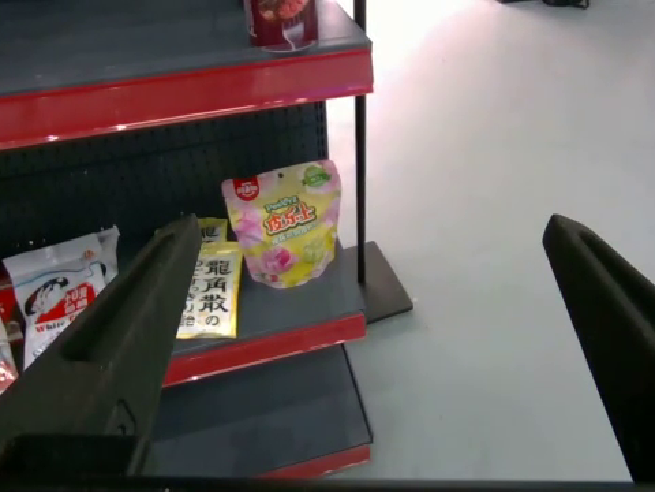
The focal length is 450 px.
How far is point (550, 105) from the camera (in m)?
2.079
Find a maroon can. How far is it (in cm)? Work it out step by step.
Position in the image: (284, 21)
Edge pixels: (249, 25), (317, 25)
Apparent size = 317 - 249 = 68 px
True size ≈ 6.0 cm
Depth = focal length × true size / apparent size = 450 × 6.0 / 68 = 39.7 cm
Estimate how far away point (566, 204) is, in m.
1.649
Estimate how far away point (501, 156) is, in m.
1.826
